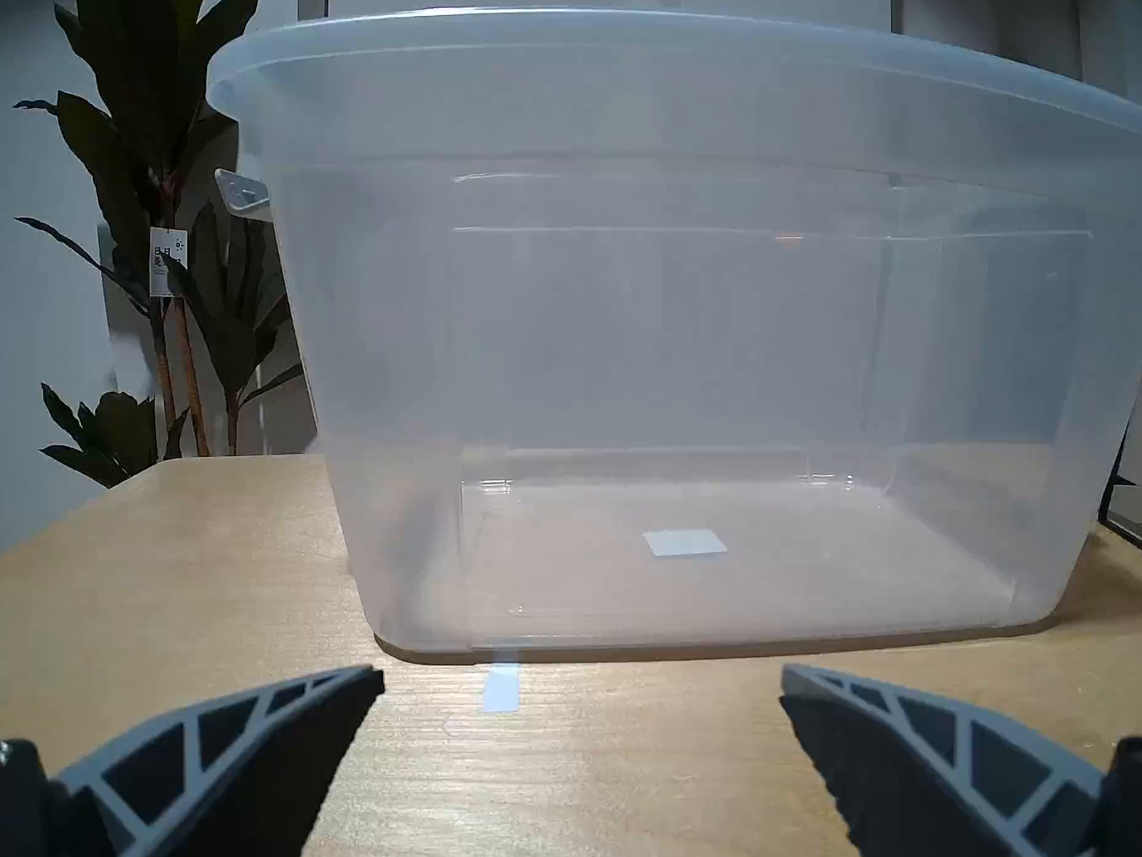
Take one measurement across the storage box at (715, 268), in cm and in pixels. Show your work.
Actual size ~ 22.5 cm
Edge pixels: (709, 16), (724, 643)
Size in pixels = sqrt((724 - 709)**2 + (643 - 16)**2) = 627 px
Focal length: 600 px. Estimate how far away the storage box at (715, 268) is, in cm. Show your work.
Depth = focal length * actual size / size in pixels = 600 * 22.5 / 627 = 21.5 cm
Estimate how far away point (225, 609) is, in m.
0.291
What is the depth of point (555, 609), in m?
0.246
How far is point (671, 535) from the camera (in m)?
0.234
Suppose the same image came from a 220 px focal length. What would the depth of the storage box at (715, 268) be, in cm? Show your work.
Depth = focal length * actual size / size in pixels = 220 * 22.5 / 627 = 7.9 cm
